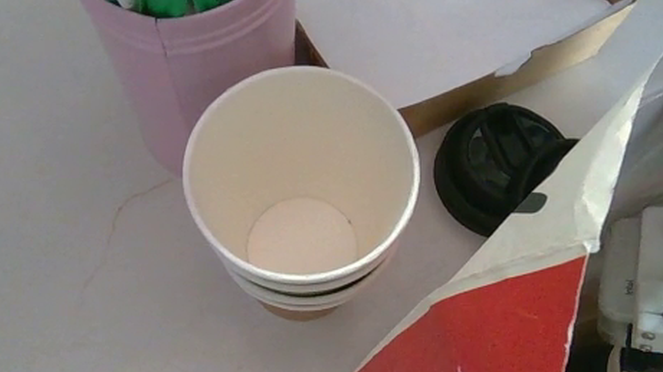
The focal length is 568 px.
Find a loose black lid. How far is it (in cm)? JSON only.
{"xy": [504, 164], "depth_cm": 34.8}
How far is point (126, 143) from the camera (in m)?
0.379
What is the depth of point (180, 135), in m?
0.315
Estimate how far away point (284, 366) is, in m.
0.333
